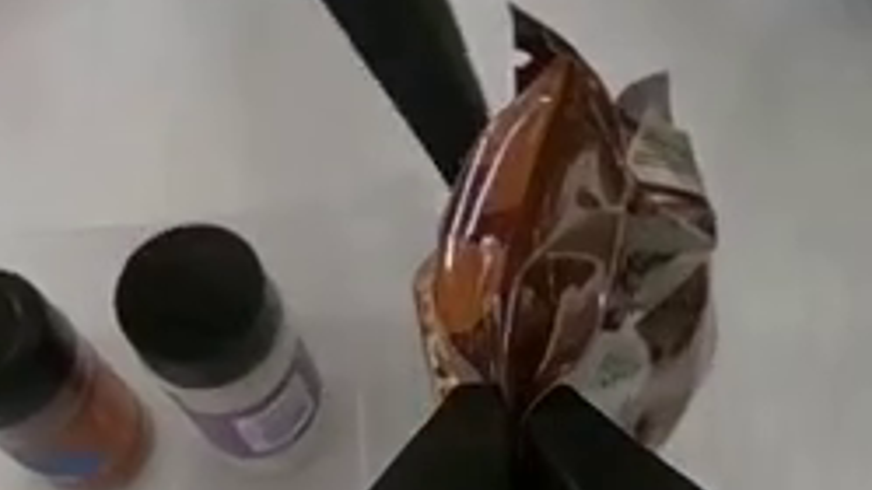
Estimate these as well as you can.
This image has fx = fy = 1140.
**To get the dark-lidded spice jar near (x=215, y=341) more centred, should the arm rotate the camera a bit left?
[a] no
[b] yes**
b

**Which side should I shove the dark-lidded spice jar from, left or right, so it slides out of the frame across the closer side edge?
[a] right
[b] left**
a

